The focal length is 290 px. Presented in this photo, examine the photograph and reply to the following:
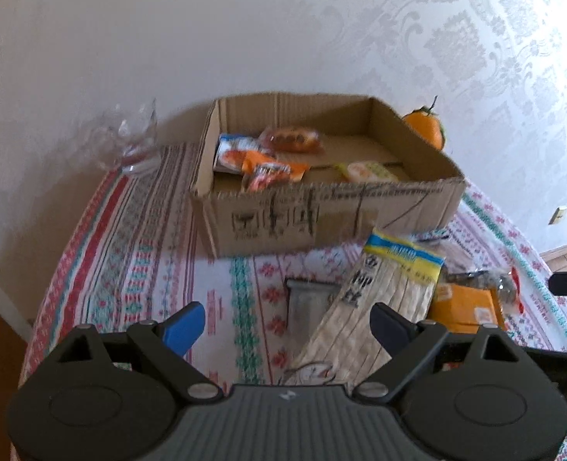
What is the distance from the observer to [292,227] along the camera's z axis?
0.24 metres

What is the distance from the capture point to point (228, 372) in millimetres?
174

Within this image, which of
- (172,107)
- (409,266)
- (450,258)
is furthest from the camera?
(172,107)

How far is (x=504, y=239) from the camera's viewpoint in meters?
0.28

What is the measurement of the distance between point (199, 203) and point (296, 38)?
1.003 feet

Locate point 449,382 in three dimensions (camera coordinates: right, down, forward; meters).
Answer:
(0.041, 0.038, 0.055)

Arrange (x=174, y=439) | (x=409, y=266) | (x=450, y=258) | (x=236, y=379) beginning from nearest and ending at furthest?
(x=174, y=439) < (x=236, y=379) < (x=409, y=266) < (x=450, y=258)

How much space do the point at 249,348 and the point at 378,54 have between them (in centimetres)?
44.6

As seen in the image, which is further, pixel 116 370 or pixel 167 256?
pixel 167 256

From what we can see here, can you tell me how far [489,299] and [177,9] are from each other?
49.1cm

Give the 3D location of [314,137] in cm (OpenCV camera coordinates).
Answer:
(4.1, -12.4, 36.5)

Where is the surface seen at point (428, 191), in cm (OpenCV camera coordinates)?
(12.9, -3.5, 23.0)

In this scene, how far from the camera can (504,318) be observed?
195mm

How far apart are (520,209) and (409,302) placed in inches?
33.10

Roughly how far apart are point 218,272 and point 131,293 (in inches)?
3.15

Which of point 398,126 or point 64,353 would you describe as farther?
point 398,126

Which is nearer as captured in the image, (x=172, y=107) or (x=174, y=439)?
(x=174, y=439)

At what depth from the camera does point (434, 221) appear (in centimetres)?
26.1

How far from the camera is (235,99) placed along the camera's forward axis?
386mm

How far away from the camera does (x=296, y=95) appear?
0.40 m

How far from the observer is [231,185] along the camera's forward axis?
0.31m

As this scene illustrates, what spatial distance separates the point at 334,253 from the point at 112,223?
0.25 meters

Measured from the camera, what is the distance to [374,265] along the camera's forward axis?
0.21 metres
